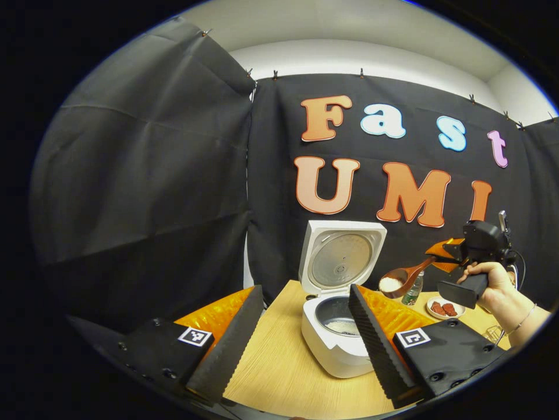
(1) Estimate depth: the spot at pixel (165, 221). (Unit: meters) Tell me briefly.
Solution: The spot at pixel (165, 221) lies at roughly 0.547 meters from the camera.
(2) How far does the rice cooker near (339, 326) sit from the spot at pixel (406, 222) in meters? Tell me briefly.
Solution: From the spot at pixel (406, 222) to the rice cooker near (339, 326) it is 0.587 meters.
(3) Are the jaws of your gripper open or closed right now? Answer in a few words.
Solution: They are open.
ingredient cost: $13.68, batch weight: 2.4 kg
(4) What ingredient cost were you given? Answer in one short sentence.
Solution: The ingredient cost is $13.68.
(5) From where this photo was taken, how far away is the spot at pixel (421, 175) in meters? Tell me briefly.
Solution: The camera sees the spot at pixel (421, 175) at a depth of 0.653 meters.
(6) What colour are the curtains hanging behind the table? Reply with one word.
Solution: Black
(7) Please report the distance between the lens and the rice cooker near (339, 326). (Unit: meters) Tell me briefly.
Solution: Relative to the camera, the rice cooker near (339, 326) sits at a depth of 0.455 meters.
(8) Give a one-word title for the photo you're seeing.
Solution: Cooking
